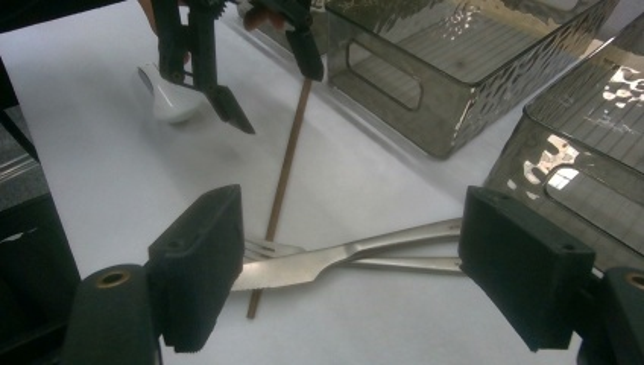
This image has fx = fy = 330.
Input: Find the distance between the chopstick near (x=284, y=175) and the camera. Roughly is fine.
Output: 27 cm
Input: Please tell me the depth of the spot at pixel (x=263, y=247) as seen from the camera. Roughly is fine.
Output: 23 cm
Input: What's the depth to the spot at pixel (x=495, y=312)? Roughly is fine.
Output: 20 cm
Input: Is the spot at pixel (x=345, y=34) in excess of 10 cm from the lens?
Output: Yes
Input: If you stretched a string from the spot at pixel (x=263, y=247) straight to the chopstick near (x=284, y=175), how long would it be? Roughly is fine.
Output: 6 cm
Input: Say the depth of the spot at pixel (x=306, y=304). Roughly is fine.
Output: 21 cm
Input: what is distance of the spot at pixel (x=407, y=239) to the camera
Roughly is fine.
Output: 22 cm
